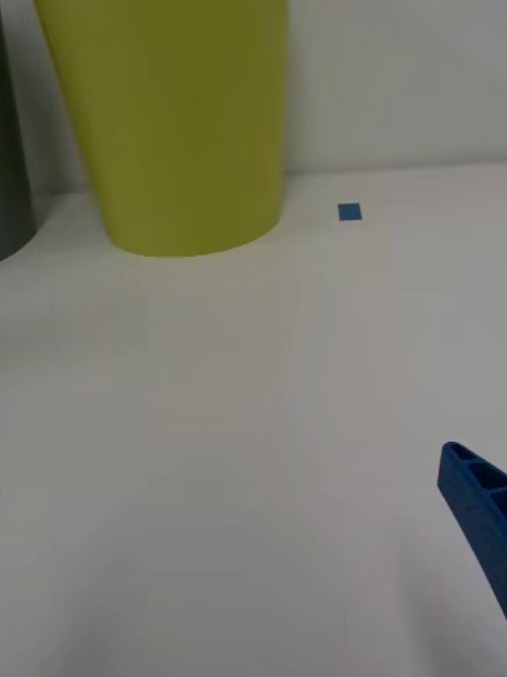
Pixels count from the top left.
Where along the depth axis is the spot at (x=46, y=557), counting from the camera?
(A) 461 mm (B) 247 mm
B
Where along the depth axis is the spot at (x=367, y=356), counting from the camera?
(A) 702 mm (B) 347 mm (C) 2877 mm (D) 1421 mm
B
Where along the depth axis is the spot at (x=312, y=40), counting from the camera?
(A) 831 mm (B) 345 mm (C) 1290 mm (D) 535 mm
D
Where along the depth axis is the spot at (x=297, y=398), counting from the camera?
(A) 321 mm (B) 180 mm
A
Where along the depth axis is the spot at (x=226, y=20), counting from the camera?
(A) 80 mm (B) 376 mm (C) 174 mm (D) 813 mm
B
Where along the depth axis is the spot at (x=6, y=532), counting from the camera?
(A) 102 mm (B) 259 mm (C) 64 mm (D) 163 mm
B
